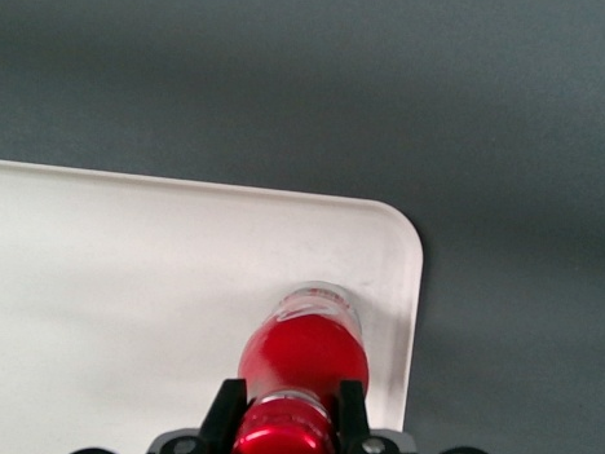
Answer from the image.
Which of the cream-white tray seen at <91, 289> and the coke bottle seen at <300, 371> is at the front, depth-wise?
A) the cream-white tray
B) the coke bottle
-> B) the coke bottle
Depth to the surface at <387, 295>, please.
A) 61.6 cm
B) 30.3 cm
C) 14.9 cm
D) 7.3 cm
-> B) 30.3 cm
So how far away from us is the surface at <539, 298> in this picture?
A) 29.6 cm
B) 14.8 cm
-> A) 29.6 cm
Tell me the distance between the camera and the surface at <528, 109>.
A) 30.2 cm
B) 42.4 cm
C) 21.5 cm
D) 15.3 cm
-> A) 30.2 cm
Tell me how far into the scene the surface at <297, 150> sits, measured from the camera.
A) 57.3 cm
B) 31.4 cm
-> B) 31.4 cm
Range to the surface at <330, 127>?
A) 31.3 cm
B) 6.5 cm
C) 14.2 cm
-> A) 31.3 cm
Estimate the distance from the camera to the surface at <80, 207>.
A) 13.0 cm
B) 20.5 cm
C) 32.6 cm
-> C) 32.6 cm
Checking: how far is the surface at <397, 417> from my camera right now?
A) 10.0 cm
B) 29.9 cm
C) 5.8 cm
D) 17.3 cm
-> B) 29.9 cm
